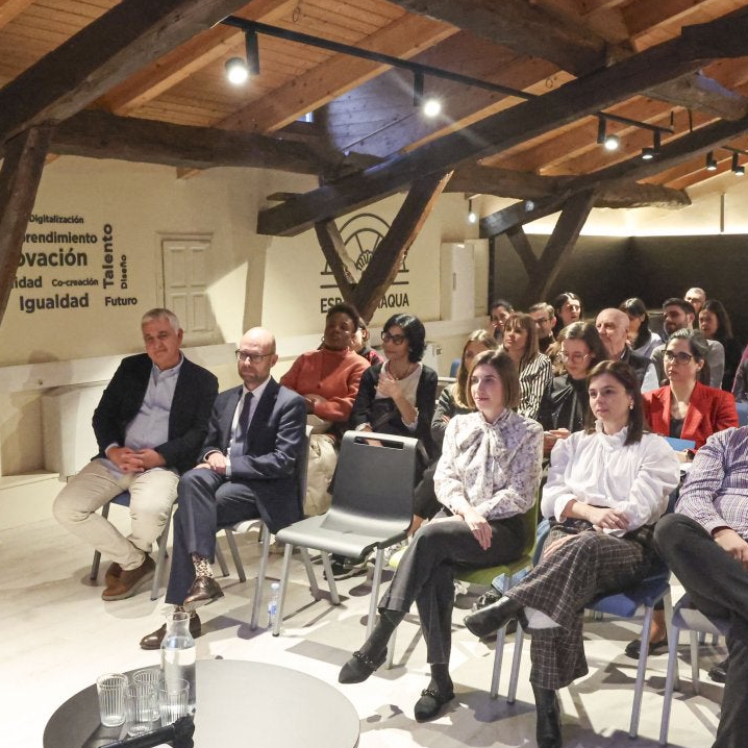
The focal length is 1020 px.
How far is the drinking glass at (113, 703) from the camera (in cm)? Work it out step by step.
Endpoints: (111, 673), (111, 727)
Physical size ≈ 12.9 cm
Size in the image = 727 - 673 = 54 px
Distance from the camera = focal length · physical size / size in the image = 1020 · 12.9 / 54 = 243.7 cm
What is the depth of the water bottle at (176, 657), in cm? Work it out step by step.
Endpoints: (178, 607), (178, 717)
Physical size ≈ 26.8 cm
Size in the image = 717 - 607 = 110 px
Distance from the camera = focal length · physical size / size in the image = 1020 · 26.8 / 110 = 248.5 cm
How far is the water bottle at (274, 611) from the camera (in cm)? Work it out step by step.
Endpoints: (274, 581), (273, 636)
Physical size ≈ 24.3 cm
Size in the image = √((274 - 273)² + (636 - 581)²) = 55 px
Distance from the camera = focal length · physical size / size in the image = 1020 · 24.3 / 55 = 450.7 cm
